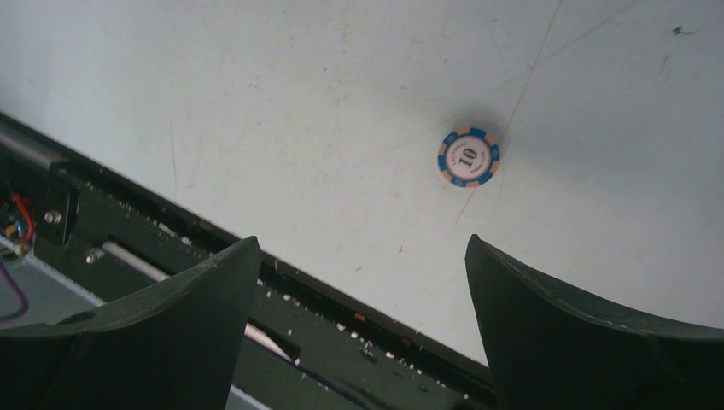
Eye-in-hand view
[request] Looking at this photo, what's the depth of point (486, 131) (millimetres)?
[reply] 249 mm
[request] Looking at this photo, what's the depth of point (438, 114) (millimetres)?
[reply] 256 mm
[request] Looking at this photo, what's the depth of point (631, 153) (millimetres)?
[reply] 226 mm
[request] Looking at this photo, what's the depth of point (24, 119) (millimetres)?
[reply] 376 mm
[request] Looking at this photo, what's the depth of point (557, 118) (millimetres)?
[reply] 234 mm
[request] Looking at this photo, what's the depth of point (67, 328) (millimetres)?
[reply] 62 mm
